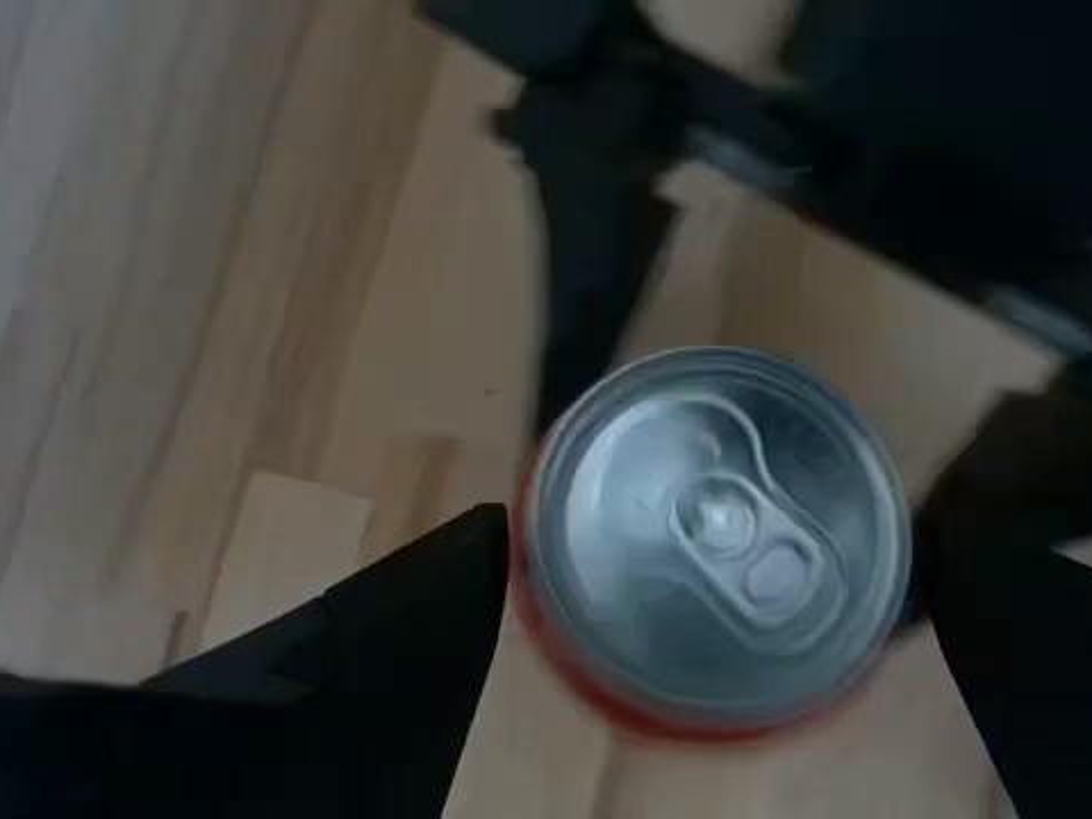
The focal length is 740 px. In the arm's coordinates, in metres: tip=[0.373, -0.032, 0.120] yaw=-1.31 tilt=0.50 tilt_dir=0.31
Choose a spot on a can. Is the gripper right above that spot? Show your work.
Can: pixel (710, 533)
Going straight down, the gripper lands at: (721, 544)
Gap right in the picture ~ -0.002 m
Gap up in the picture ~ 0.001 m
Picture right, in the arm's axes = (cos(yaw), sin(yaw)) = (cos(-1.31), sin(-1.31)) = (0.258, -0.966)
Picture up, in the arm's axes = (-sin(yaw), cos(yaw)) = (0.966, 0.258)
Move = gap right * picture right + gap up * picture up = -0.002 * (0.258, -0.966) + 0.001 * (0.966, 0.258) = (0.000, 0.002) m
New position = tip + move = (0.373, -0.032) + (0.000, 0.002) = (0.373, -0.030) m
Distance to move = sqrt(0.000**2 + 0.002**2) = 0.002 m
Lined up (within 0.02 m)? 0.002 < 0.02, so yes
